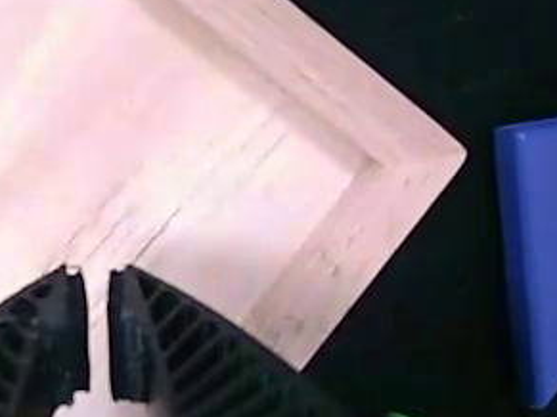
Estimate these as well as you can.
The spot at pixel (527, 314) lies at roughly 15.1 centimeters from the camera.
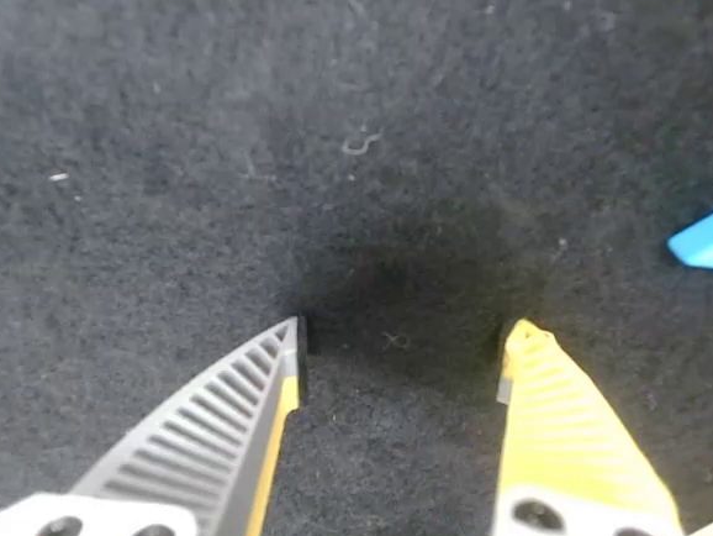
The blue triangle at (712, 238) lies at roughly 9.3 centimeters from the camera.
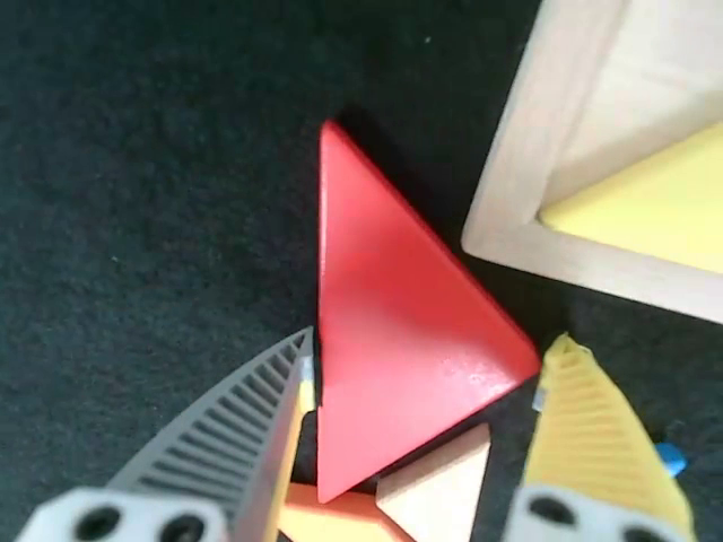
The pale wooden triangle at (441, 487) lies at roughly 12.5 centimeters from the camera.
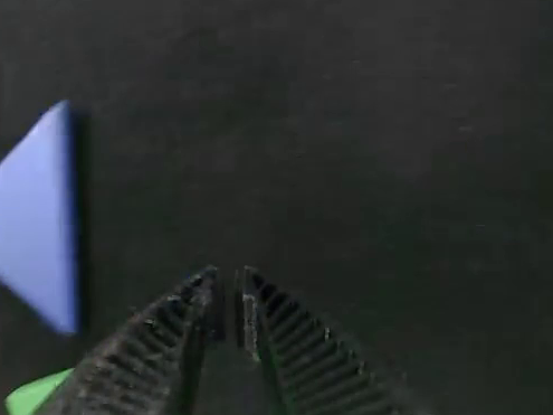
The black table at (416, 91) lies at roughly 15.9 centimeters from the camera.
